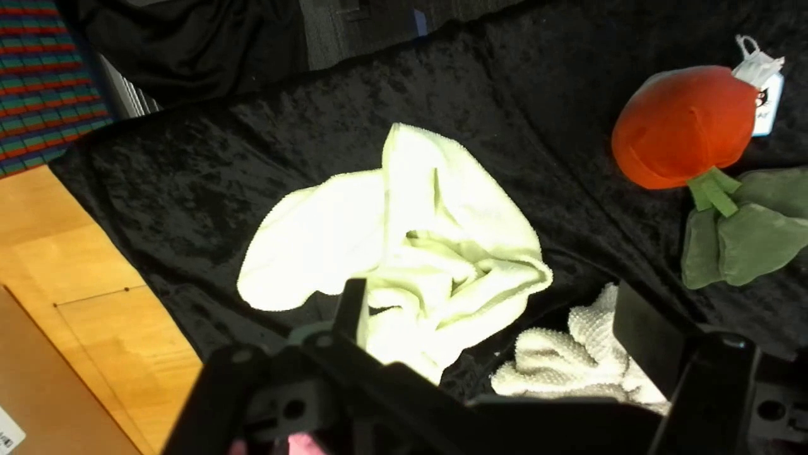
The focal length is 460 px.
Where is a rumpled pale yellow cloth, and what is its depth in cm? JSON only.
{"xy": [404, 252], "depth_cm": 37.2}
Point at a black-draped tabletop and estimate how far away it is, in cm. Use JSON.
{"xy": [555, 130], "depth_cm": 35.7}
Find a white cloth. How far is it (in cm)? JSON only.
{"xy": [574, 359], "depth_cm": 36.2}
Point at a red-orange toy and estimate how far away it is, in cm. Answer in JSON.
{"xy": [695, 139], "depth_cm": 28.2}
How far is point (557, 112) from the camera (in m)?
0.35
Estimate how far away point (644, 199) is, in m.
0.36
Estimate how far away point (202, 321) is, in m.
0.49
